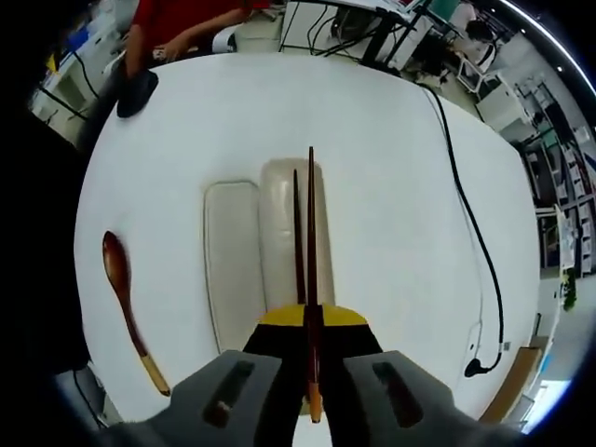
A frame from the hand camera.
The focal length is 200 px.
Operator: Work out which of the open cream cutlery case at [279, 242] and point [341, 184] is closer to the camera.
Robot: The open cream cutlery case at [279, 242]
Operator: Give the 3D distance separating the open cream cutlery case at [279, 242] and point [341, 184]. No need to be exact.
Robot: Approximately 85 millimeters
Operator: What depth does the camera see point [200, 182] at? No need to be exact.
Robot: Approximately 168 millimeters
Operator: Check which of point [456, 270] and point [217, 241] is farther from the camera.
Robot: Point [456, 270]
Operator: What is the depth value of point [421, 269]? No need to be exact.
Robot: Approximately 191 millimeters
